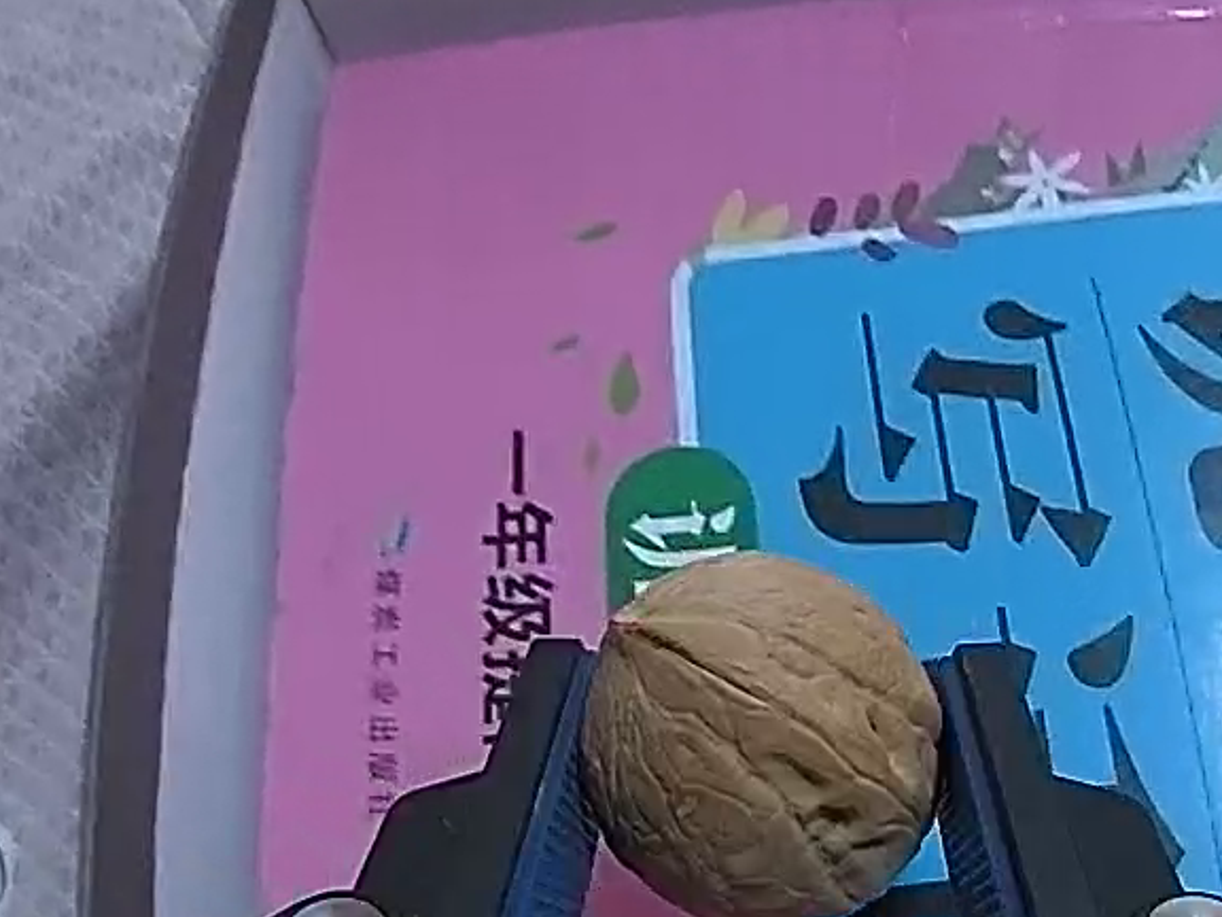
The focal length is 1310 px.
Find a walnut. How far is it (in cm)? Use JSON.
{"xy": [760, 739], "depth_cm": 9.7}
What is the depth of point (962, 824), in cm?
9.9
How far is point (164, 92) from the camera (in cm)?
21.0
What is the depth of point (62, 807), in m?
0.15
